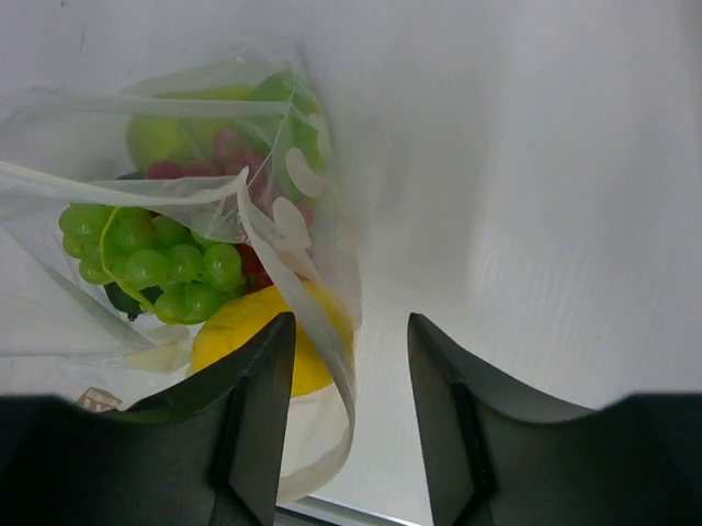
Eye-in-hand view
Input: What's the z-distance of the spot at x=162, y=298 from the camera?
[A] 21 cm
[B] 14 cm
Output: A
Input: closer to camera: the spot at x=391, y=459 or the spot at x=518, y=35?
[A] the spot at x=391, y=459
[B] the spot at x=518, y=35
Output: B
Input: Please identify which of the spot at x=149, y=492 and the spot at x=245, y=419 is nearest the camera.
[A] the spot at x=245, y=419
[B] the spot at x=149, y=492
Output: B
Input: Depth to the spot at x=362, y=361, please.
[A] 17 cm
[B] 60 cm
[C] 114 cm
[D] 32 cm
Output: D
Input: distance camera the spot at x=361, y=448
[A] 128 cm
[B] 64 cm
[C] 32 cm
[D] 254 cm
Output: C
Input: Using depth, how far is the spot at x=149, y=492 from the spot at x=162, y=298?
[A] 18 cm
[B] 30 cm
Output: A
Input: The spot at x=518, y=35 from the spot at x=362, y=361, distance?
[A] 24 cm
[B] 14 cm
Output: A
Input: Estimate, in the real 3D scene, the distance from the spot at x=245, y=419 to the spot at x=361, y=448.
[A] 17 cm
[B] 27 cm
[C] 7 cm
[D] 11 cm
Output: B
